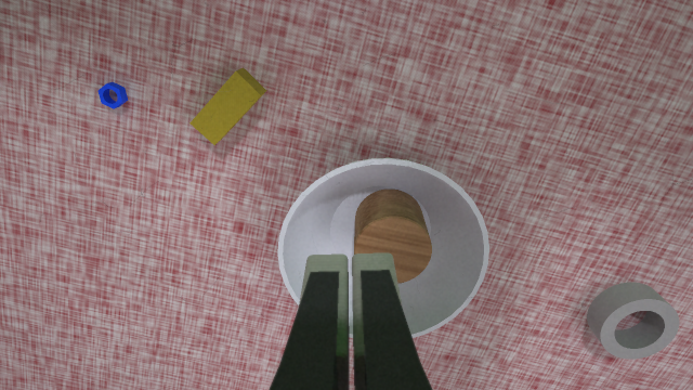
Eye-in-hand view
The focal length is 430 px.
Input: Under 51 centimetres from the camera, the block at (227, 106)?
Output: yes
Input: Distance of the spot at pixel (546, 127) from the lens? Report lengths in cm. A rough figure will do. Don't use digits.
Output: twenty-six centimetres
Input: Say the depth of the cylinder at (393, 231). Report lengths in cm. A rough figure will do. Don't use digits.
Output: twenty-four centimetres
Input: Checking: how far is the nut at (108, 100) from my camera right now? Report lengths in cm. A rough figure will do. Don't use digits.
Output: twenty-six centimetres
